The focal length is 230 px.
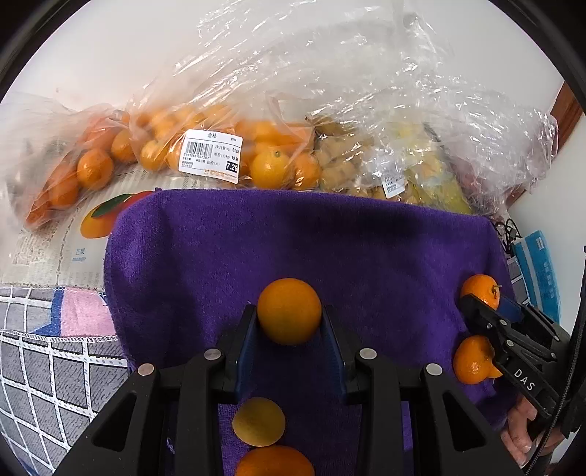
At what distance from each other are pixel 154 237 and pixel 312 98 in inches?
6.38

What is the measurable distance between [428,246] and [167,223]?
0.679ft

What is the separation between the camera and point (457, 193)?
19.2cm

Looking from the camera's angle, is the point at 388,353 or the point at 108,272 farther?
the point at 388,353

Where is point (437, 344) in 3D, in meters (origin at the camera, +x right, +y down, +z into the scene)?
(0.119, 0.072, 0.141)

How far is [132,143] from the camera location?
154 mm

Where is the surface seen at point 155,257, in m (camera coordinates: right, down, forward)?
(-0.073, 0.002, 0.107)

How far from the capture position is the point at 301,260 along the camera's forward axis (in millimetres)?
150

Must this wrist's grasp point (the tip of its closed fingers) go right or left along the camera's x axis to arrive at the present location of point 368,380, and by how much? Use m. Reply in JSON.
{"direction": "right", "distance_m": 0.027}

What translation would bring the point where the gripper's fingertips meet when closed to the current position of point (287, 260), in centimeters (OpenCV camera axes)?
(-0.1, -3.1, 1.7)

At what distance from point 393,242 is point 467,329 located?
0.115 meters

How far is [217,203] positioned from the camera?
0.125 m

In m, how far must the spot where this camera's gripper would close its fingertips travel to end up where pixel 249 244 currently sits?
0.049

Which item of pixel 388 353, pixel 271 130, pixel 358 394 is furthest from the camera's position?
pixel 271 130

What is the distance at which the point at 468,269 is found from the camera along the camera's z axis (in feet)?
0.606

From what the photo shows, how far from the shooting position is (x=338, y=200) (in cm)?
14.3

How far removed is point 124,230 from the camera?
0.103 metres

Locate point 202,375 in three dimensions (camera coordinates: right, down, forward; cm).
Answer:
(-2.9, 4.0, 6.3)

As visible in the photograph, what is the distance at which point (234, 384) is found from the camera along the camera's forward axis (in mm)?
65

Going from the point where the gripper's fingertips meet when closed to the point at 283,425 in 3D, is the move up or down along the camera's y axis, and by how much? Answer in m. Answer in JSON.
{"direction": "down", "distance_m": 0.051}

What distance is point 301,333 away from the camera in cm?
10.3

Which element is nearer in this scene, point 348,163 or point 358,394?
point 358,394

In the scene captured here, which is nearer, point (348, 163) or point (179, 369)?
point (179, 369)

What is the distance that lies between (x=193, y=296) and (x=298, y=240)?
0.075 m

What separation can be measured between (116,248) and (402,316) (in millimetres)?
191

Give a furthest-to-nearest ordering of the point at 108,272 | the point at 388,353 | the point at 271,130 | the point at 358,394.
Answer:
the point at 271,130 > the point at 388,353 > the point at 108,272 > the point at 358,394

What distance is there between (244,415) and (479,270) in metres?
0.258
